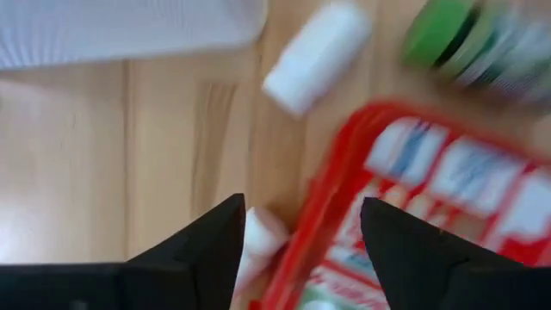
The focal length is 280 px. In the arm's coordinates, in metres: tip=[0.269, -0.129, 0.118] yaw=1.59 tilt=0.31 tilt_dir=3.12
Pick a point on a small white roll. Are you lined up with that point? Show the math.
Small white roll: pixel (261, 237)
Going straight down, the gripper lands at: (289, 175)
Gap right in the picture ~ -0.021 m
Gap up in the picture ~ -0.043 m
Picture right, in the arm's axes = (cos(yaw), sin(yaw)) = (cos(1.59), sin(1.59)) = (-0.019, 1.000)
Picture up, in the arm's axes = (-sin(yaw), cos(yaw)) = (-1.000, -0.019)
Move = gap right * picture right + gap up * picture up = -0.021 * (-0.019, 1.000) + (-0.043) * (-1.000, -0.019) = (0.043, -0.020) m
Goal = tip + move = (0.269, -0.129) + (0.043, -0.020) = (0.312, -0.149) m
Length of the move = sqrt(0.043**2 + (-0.020)**2) = 0.047 m
Lined up (within 0.02 m)? 0.047 >= 0.02, so no
